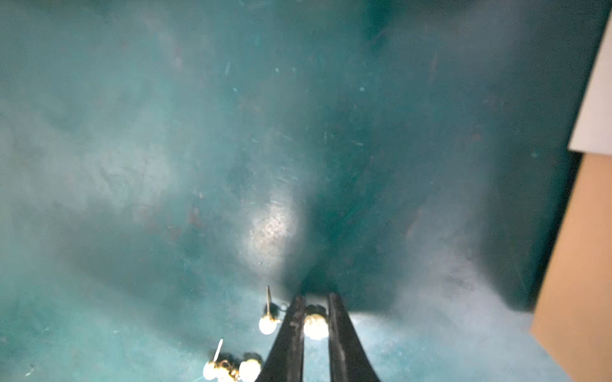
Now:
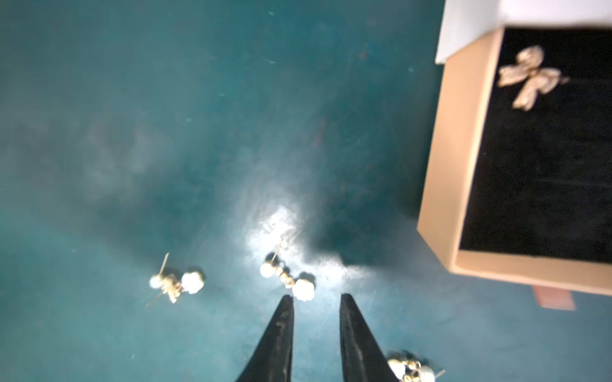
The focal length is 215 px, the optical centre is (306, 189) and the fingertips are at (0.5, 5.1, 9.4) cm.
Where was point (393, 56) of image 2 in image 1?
[513, 138]
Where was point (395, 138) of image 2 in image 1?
[507, 229]
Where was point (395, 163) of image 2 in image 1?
[503, 252]
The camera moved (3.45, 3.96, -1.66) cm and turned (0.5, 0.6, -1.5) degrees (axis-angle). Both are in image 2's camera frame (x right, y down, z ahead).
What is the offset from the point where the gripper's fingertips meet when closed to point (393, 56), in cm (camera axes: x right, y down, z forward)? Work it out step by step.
Match in image 1: (513, 138)
Lens distortion: small
Corrected for the turn = (513, 138) rotated by (-0.5, -0.6, 1.5) degrees = (510, 146)
Disparity in x = 510 − 393 = 117 px
Pixels from centre = 510 − 306 = 204 px
Depth = (focal length × move right − pixels from centre × move ahead) / disparity = (215 × 3.45 − 204 × (-1.66)) / 117 = (741.75 − (-338.64)) / 117 = 1080.39 / 117 = 9.2 cm
Right of the camera ≈ 3.8 cm
Down from the camera ≈ -5.3 cm
Offset = (right, down, depth) − fingertips = (3.8, -5.3, 9.2) − (0.5, 5.1, 9.4) = (3.3, -10.4, -0.2) cm
Between the fingers? no
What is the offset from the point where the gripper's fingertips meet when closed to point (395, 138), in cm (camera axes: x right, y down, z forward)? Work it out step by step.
Match in image 1: (507, 229)
Lens distortion: small
Corrected for the turn = (507, 229) rotated by (-0.5, -0.6, 1.5) degrees = (502, 236)
Disparity in x = 502 − 395 = 107 px
Pixels from centre = 502 − 306 = 196 px
Depth = (focal length × move right − pixels from centre × move ahead) / disparity = (215 × 3.45 − 196 × (-1.66)) / 107 = (741.75 − (-325.36)) / 107 = 1067.11 / 107 = 10.0 cm
Right of the camera ≈ 4.2 cm
Down from the camera ≈ -2.2 cm
Offset = (right, down, depth) − fingertips = (4.2, -2.2, 10.0) − (0.5, 5.1, 9.4) = (3.7, -7.3, 0.6) cm
Between the fingers? no
